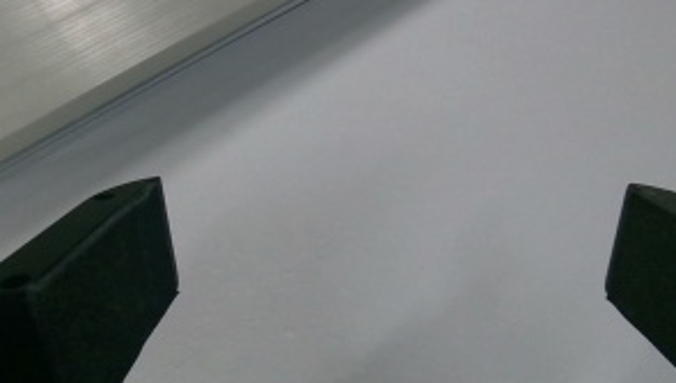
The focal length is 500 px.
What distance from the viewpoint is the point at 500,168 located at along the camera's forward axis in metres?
0.195

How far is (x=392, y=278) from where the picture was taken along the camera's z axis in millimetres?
170

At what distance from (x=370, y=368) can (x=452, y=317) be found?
1.24 inches

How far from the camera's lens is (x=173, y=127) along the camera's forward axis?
0.748 feet

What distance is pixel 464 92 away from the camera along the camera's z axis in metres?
0.223

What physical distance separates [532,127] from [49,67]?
22.3cm

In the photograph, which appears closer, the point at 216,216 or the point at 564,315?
the point at 564,315

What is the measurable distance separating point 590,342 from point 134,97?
0.716 feet

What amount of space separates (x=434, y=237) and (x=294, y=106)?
9.2 centimetres

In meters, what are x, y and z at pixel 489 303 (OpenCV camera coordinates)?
(0.050, 0.037, 0.160)

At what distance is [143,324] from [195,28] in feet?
0.639

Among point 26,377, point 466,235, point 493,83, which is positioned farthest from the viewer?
point 493,83

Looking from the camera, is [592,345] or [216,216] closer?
[592,345]

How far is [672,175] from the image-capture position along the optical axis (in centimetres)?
18.4

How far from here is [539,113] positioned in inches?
8.28

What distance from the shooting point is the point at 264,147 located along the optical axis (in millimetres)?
214

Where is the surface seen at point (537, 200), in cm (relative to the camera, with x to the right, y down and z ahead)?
(7.5, 0.3, 18.3)

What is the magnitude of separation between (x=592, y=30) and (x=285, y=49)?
15.1 centimetres

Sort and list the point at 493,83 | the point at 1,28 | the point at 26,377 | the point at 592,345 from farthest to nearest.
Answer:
the point at 1,28, the point at 493,83, the point at 592,345, the point at 26,377

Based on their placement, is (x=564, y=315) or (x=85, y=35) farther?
(x=85, y=35)

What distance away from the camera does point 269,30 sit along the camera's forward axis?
0.265 m

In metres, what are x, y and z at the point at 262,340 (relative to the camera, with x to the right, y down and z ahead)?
(-0.024, 0.048, 0.160)

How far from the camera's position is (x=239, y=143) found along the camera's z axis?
0.217 m
